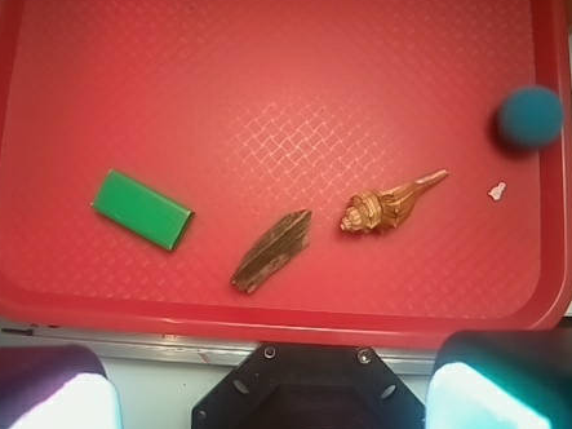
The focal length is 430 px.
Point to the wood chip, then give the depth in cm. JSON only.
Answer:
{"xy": [271, 250], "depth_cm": 26.5}

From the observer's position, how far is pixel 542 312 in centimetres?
27.3

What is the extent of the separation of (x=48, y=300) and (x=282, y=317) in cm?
15.1

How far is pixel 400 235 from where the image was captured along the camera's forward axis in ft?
0.930

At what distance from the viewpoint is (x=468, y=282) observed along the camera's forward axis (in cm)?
28.3

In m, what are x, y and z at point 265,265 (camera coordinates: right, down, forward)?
(-0.013, 0.032, 0.267)

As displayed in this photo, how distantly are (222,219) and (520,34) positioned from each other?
24.9 cm

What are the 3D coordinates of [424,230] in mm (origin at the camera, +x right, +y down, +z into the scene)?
(91, 11, 285)

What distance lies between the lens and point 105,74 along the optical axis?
0.283 metres

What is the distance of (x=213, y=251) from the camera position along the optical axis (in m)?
0.276

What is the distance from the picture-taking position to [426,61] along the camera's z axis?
0.974 ft

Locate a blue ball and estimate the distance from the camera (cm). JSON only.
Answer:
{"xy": [528, 115], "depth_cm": 27.3}

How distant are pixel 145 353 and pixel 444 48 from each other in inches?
11.43

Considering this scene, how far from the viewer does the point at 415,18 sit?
0.299 metres

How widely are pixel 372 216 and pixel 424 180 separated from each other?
0.148 feet

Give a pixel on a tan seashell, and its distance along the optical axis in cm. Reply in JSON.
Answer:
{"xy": [386, 206], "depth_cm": 27.1}

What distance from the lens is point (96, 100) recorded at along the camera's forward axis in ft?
0.922

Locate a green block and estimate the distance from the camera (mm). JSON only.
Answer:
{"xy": [141, 209], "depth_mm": 265}
